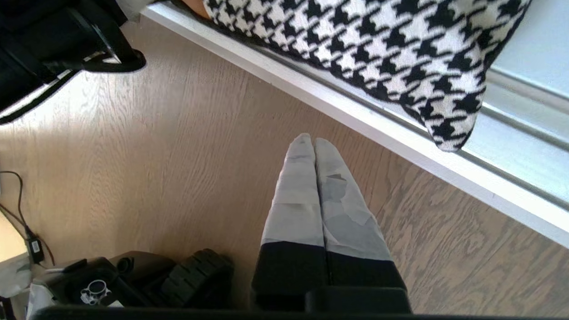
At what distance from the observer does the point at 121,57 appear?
26.2cm

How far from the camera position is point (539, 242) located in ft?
1.00

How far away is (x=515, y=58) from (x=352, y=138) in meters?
0.19

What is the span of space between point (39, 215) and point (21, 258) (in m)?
0.25

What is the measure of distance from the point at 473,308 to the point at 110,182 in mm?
775

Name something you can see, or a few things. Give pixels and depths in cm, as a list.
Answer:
- wood floor (175, 156): 57.5 cm

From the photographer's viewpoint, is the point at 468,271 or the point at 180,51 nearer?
the point at 468,271

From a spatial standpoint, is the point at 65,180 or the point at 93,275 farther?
the point at 65,180

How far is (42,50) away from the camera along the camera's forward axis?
23.3 centimetres

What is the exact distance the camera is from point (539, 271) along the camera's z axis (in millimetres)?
310

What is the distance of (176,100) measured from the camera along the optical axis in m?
0.54

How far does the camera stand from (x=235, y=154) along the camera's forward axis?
49.4cm

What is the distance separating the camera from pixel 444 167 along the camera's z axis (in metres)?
0.28

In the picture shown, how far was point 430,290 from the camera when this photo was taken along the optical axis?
374 millimetres

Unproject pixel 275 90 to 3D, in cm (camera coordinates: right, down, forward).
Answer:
(-1.2, -10.0, 42.5)

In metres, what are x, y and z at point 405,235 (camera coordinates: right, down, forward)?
(0.155, 0.097, 0.376)

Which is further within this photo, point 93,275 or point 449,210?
point 93,275

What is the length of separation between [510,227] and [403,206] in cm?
11.1
